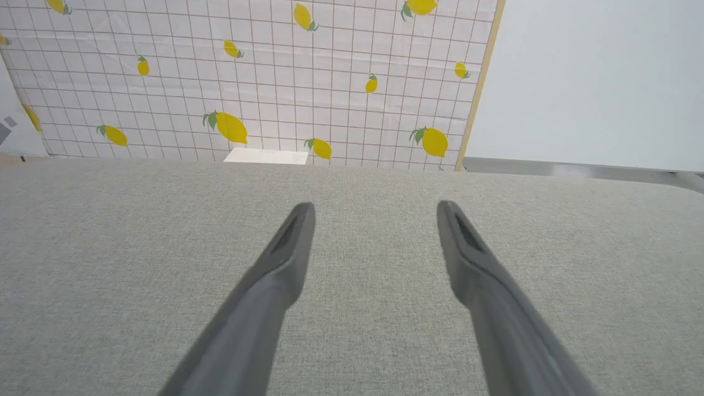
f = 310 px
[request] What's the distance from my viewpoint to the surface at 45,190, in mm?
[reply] around 337 mm
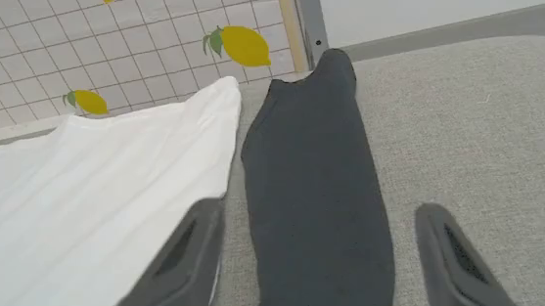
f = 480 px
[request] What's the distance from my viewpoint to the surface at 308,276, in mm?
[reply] around 220 mm
